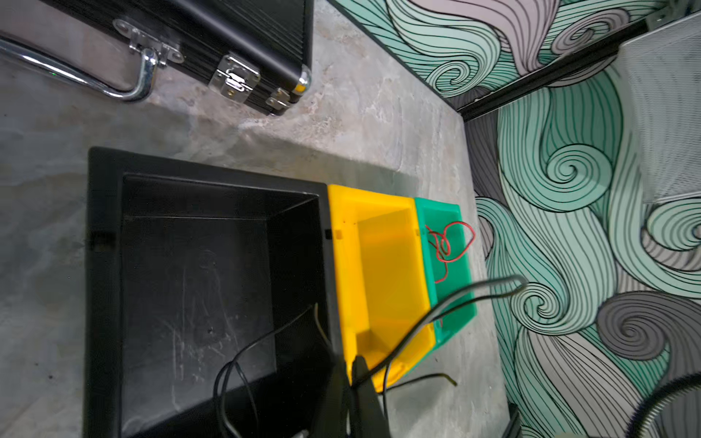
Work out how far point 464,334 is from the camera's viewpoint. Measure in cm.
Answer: about 47.7 cm
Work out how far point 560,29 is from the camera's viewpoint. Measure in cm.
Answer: about 48.3 cm
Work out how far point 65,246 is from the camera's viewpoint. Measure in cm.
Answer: about 13.8 cm
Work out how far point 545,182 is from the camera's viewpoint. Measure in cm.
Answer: about 59.0 cm
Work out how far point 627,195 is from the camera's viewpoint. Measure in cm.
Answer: about 49.6 cm
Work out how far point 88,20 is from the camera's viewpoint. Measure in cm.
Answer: about 14.8 cm
